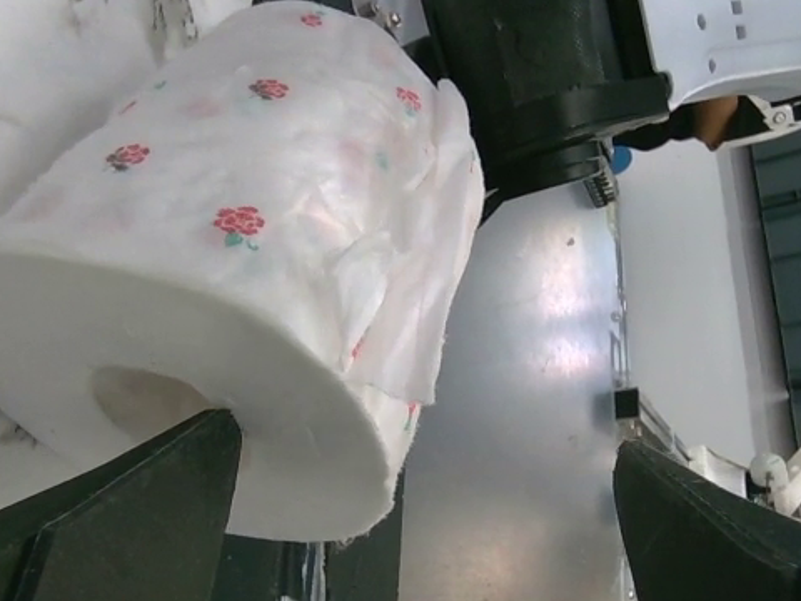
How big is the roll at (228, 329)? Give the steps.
True size ≈ 14.6 cm
Opposite edges: (75, 462), (468, 123)
Size in pixels = √((468 - 75)² + (462 - 123)²) = 519 px
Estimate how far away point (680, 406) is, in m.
2.03
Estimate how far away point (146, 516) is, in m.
0.10
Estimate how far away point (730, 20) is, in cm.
28.2
